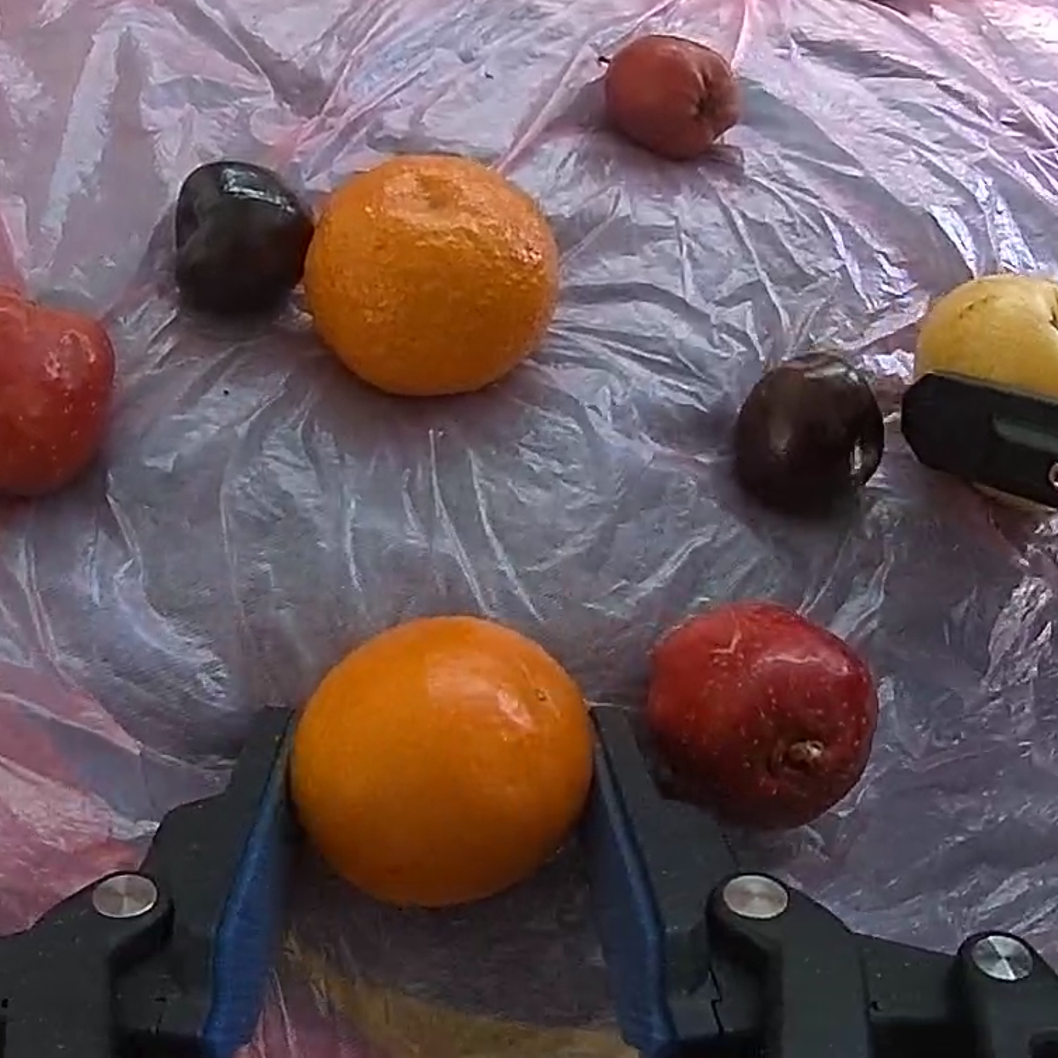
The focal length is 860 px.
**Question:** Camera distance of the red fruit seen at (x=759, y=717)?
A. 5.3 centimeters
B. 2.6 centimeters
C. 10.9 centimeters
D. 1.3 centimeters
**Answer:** C. 10.9 centimeters

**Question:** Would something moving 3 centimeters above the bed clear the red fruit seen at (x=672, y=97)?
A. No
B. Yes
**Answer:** B. Yes

